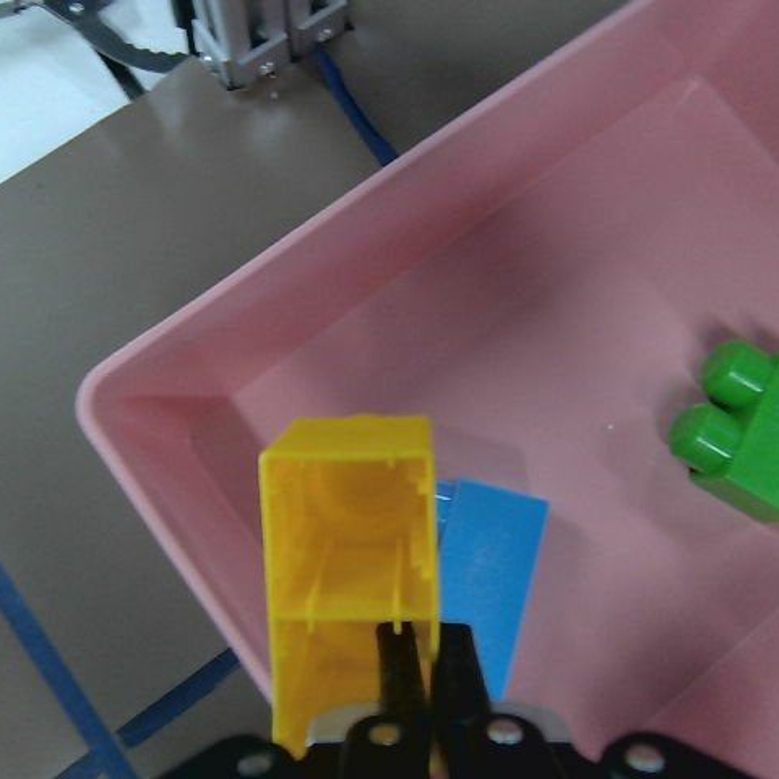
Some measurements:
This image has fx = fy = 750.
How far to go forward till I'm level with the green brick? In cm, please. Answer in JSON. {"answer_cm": 13.1}
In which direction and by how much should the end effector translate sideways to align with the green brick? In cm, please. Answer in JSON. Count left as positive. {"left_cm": -13.7}
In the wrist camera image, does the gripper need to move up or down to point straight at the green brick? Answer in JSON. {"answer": "up"}
